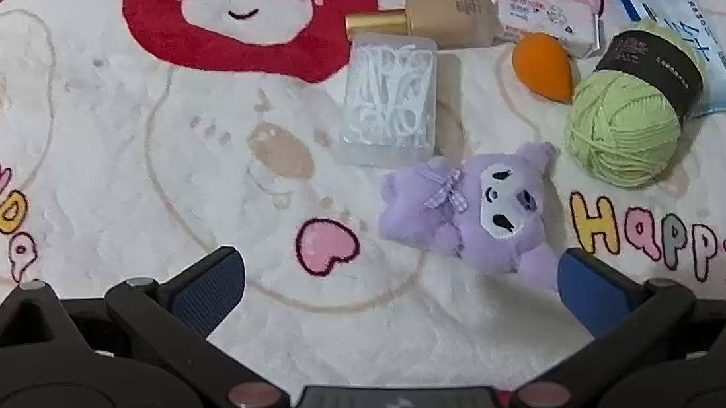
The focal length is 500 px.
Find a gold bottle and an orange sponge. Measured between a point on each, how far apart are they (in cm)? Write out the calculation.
Gold bottle: pixel (444, 16), depth ≈ 34.6 cm
Orange sponge: pixel (544, 66), depth ≈ 33.0 cm
Difference in the image plane ≈ 7.7 cm
Depth difference = 34.6 - 33.0 = 1.6 cm
Straight-line distance = √(difference in the image plane² + depth difference²) = √(7.7² + 1.6²) = 7.9 cm
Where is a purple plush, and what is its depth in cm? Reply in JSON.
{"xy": [477, 212], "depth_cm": 27.2}
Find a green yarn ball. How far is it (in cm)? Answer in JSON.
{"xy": [630, 119], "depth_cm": 27.2}
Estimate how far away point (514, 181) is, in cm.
28.5
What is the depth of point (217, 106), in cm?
33.6
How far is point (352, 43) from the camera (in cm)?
33.2
